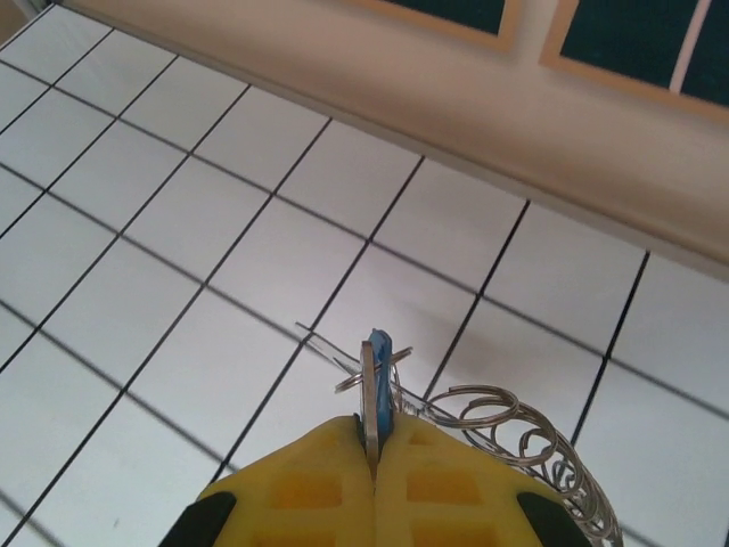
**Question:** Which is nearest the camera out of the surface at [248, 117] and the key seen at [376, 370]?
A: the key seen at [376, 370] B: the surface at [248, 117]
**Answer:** A

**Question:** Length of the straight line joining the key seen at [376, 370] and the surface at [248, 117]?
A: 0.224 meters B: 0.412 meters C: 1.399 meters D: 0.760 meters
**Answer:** B

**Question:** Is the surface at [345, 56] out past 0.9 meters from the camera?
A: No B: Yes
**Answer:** A

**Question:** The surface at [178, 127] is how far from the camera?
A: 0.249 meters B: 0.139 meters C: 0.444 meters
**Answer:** C

